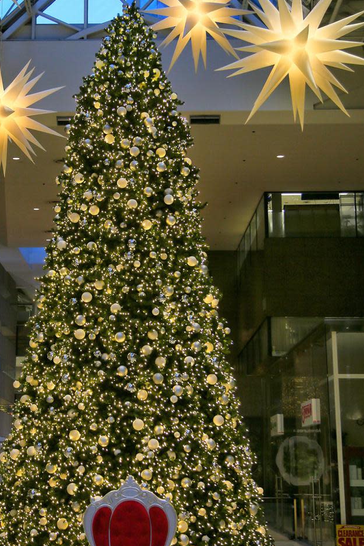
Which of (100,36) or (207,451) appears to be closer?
(207,451)

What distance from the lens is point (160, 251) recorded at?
33.6 feet

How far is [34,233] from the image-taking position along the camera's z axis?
33988mm

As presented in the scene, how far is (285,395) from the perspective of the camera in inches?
879

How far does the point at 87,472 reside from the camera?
31.6ft

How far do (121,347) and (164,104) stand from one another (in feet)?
10.3

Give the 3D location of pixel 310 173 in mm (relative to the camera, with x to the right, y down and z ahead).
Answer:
(4028, -3138, 27360)

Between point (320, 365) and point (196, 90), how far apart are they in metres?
7.64

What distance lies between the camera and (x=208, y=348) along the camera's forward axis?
33.4ft

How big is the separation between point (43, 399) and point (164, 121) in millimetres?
3713

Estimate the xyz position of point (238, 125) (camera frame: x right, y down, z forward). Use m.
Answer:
(1.47, -3.81, 22.38)

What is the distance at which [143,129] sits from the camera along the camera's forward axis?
1062 cm

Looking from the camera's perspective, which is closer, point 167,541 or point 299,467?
point 167,541

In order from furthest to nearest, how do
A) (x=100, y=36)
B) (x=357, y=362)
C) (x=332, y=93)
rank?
(x=100, y=36) → (x=357, y=362) → (x=332, y=93)

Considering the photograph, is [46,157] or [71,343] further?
[46,157]

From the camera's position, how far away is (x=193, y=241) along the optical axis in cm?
1050

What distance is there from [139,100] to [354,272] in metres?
19.0

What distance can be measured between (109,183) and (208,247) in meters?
1.43

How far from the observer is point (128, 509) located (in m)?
9.13

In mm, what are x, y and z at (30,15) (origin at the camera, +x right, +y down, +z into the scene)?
(-3869, -6589, 21797)

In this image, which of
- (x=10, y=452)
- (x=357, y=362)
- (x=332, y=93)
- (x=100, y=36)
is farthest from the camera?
(x=100, y=36)

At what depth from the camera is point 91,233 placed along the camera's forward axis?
1035 centimetres

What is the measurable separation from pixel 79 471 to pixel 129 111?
4331mm
